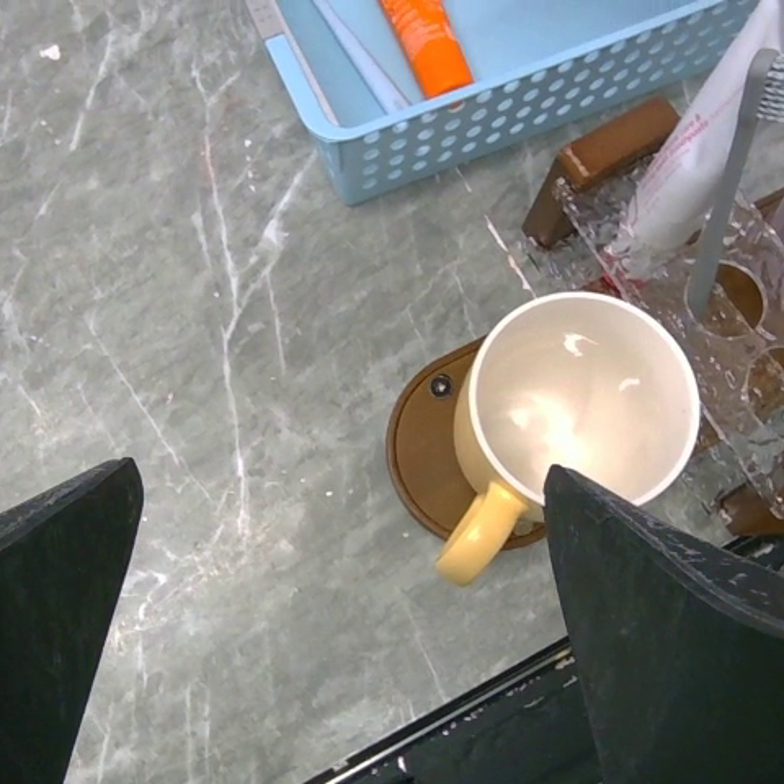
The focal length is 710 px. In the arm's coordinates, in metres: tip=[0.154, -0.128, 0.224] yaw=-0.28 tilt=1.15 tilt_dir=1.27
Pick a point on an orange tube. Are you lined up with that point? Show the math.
Orange tube: pixel (430, 66)
Where the gripper would land, going straight down: (339, 541)
Offset right in the picture: about 0.044 m
Offset up in the picture: about 0.259 m
Picture right, in the arm's axes = (cos(yaw), sin(yaw)) = (cos(-0.28), sin(-0.28)) = (0.961, -0.276)
Picture up, in the arm's axes = (-sin(yaw), cos(yaw)) = (0.276, 0.961)
Move = offset right * picture right + offset up * picture up = 0.044 * (0.961, -0.276) + 0.259 * (0.276, 0.961) = (0.114, 0.237) m
Target = tip + move = (0.154, -0.128) + (0.114, 0.237) = (0.268, 0.109) m
Length of the move = sqrt(0.114^2 + 0.237^2) = 0.263 m
Lined up (within 0.02 m)? 0.263 >= 0.02, so no
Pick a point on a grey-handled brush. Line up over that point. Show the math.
Grey-handled brush: pixel (781, 77)
Where the gripper would land, going straight down: (339, 541)
Offset right in the picture: about 0.120 m
Offset up in the picture: about 0.116 m
Picture right, in the arm's axes = (cos(yaw), sin(yaw)) = (cos(-0.28), sin(-0.28)) = (0.961, -0.276)
Picture up, in the arm's axes = (-sin(yaw), cos(yaw)) = (0.276, 0.961)
Move = offset right * picture right + offset up * picture up = 0.120 * (0.961, -0.276) + 0.116 * (0.276, 0.961) = (0.147, 0.078) m
Target = tip + move = (0.154, -0.128) + (0.147, 0.078) = (0.301, -0.050) m
Length of the move = sqrt(0.147^2 + 0.078^2) = 0.166 m
Lined up to begin with (within 0.02 m)? 0.166 >= 0.02, so no
